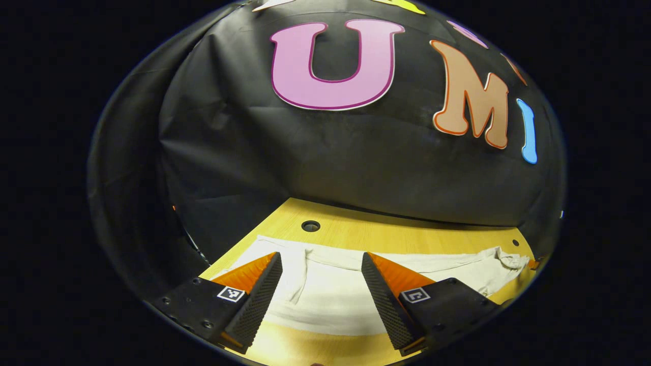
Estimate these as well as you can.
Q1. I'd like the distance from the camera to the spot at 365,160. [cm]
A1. 35.5 centimetres

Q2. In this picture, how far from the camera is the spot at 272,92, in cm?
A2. 31.1 centimetres

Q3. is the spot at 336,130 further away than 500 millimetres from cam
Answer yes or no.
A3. No

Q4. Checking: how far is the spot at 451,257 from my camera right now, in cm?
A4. 28.4 centimetres

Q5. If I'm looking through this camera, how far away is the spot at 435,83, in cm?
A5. 21.4 centimetres

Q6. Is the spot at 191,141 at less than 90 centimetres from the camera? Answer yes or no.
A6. Yes

